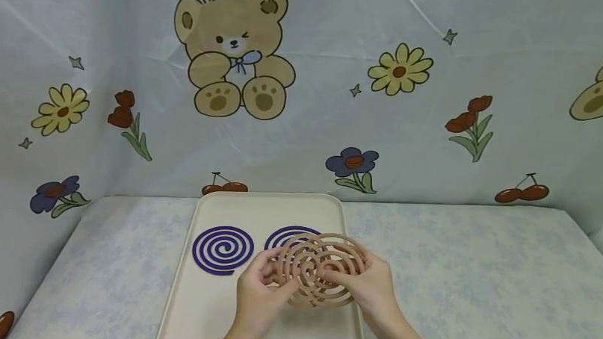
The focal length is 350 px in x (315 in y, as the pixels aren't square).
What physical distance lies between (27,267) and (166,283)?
230mm

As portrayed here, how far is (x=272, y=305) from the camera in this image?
1.346 ft

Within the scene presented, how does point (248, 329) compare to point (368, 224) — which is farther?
point (368, 224)

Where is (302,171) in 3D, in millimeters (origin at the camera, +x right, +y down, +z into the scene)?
(2, 4, 704)

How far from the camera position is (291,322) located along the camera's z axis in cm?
52.4

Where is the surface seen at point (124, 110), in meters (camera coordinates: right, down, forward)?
(-0.323, -0.120, 0.630)

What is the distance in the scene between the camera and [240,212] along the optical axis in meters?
0.714

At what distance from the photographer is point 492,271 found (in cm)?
62.9

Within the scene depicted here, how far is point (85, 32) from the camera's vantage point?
465 millimetres

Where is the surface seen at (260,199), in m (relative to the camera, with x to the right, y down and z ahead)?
(-0.089, 0.071, 0.748)

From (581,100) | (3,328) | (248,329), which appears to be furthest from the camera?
(581,100)

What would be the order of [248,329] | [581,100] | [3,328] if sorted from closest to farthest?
1. [248,329]
2. [3,328]
3. [581,100]

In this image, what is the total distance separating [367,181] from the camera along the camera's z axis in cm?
72.6

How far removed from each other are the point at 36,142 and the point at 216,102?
0.272 metres

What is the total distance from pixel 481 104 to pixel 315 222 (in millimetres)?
368

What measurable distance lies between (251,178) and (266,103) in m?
0.193

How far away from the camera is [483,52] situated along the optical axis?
0.541 metres

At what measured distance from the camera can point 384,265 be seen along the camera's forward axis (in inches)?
18.05

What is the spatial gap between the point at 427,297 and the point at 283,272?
28.5cm

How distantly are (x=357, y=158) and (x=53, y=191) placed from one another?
54.8 cm

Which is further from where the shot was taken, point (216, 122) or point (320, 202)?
point (320, 202)

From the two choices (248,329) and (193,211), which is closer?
(248,329)

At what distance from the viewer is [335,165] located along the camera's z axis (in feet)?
2.260
